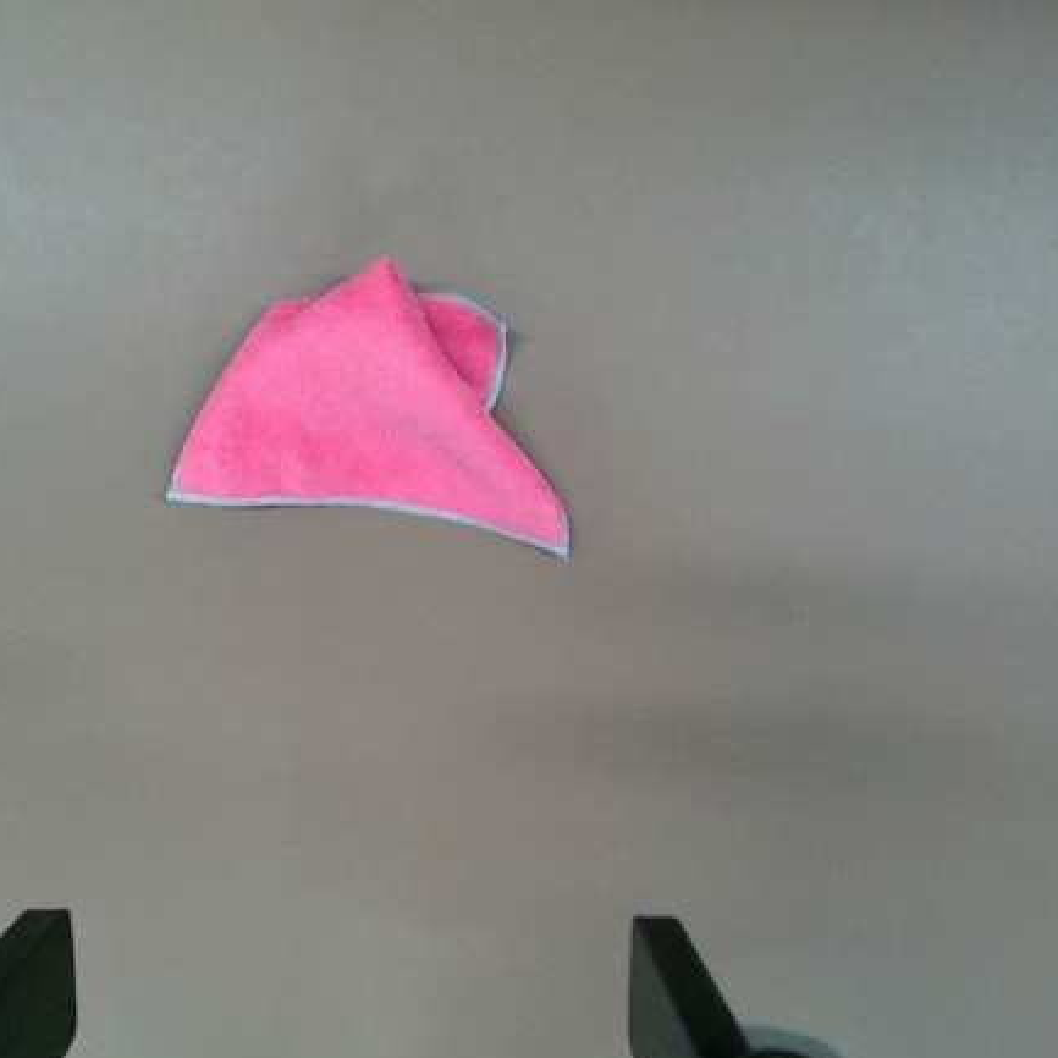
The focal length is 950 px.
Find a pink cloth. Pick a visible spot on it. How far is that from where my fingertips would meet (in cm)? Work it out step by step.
Where the fingertips would meet: pixel (361, 934), depth: about 16.4 cm
Pink cloth: pixel (355, 401), depth: about 50.3 cm
Forward = object depth - fingertip depth = 50.3 - 16.4 = 33.9 cm
Right of the fingertips: about -2.6 cm
Down from the fingertips: about -16.0 cm
Straight-line distance = sqrt(forward^2 + right^2 + down^2) = sqrt(33.9^2 + (-2.6)^2 + (-16.0)^2) = 37.6 cm
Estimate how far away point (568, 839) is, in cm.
59.4
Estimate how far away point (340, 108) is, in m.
0.487
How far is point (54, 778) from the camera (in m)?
0.583
